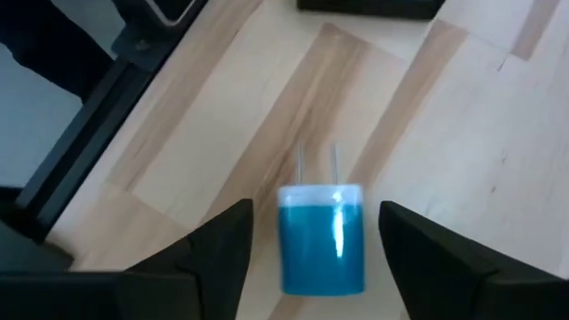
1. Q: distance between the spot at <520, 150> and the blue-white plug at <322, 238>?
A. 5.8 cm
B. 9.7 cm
B.
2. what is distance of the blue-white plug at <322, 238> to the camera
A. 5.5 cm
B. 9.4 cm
B.
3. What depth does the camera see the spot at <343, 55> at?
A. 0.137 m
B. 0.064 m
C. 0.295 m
A.
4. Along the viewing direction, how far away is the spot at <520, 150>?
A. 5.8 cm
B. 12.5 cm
B.
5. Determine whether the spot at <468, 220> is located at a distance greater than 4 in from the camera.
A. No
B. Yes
B.
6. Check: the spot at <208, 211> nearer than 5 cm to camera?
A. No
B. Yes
A.
